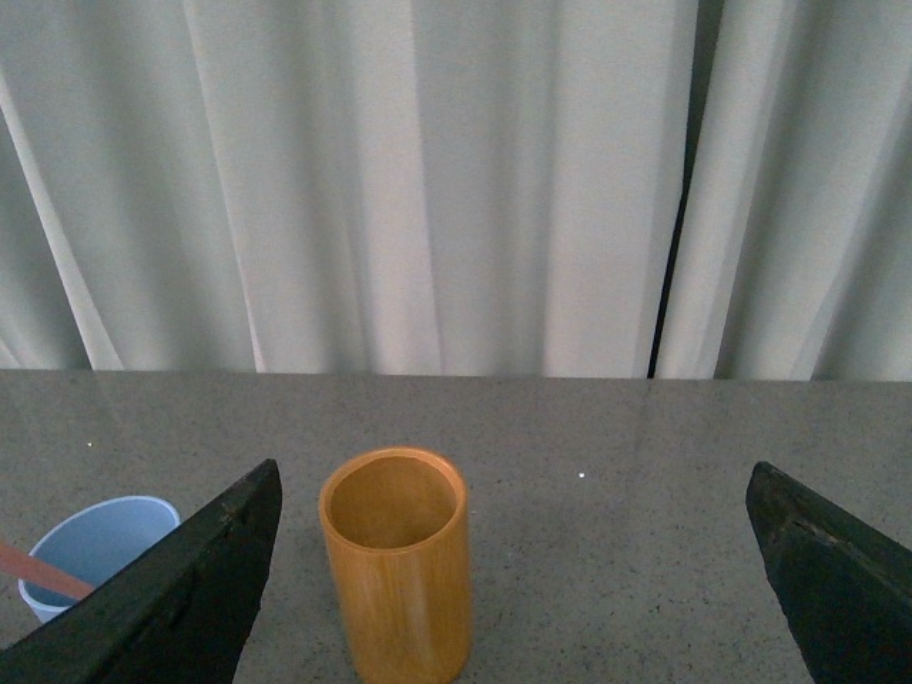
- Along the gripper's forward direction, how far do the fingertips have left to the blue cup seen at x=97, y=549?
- 0.153 metres
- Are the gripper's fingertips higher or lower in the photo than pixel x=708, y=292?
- lower
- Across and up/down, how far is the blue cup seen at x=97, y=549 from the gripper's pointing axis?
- 0.222 metres to the left; 0.201 metres down
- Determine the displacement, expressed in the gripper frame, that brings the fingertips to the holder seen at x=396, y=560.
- 0.037 metres to the left; 0.154 metres down; 0.108 metres forward
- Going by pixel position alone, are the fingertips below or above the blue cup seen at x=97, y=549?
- above
